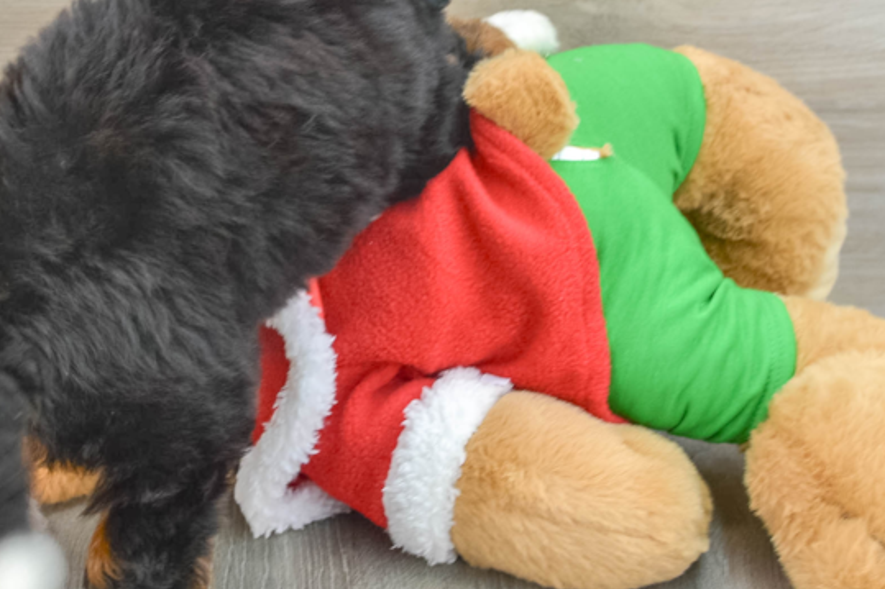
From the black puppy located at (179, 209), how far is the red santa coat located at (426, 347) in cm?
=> about 16.0 centimetres
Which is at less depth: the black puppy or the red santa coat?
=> the black puppy
